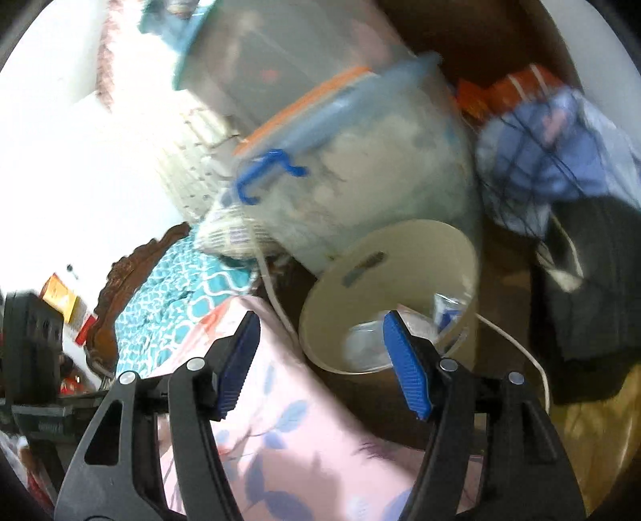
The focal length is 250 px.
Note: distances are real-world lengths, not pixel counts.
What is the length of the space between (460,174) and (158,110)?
6.443 ft

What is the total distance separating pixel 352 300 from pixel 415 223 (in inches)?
5.74

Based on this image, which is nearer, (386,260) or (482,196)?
(386,260)

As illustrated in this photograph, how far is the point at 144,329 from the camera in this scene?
1.22 m

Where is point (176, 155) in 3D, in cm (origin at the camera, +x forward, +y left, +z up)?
(159.5, 113.7, 81.3)

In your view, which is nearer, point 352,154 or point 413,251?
point 352,154

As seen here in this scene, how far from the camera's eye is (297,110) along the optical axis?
27.3 centimetres

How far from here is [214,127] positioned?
3.965ft

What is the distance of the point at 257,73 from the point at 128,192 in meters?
2.42

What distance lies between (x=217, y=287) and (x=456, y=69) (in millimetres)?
1217

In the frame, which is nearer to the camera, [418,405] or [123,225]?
[418,405]

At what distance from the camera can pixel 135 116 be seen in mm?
1462

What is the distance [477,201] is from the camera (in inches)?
16.14

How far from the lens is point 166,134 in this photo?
145.5 cm

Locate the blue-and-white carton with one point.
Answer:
(447,315)

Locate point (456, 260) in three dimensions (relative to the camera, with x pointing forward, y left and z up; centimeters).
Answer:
(25.5, -15.7, -0.3)

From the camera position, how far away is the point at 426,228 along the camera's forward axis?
11.38 inches

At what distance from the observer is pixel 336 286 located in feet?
1.15
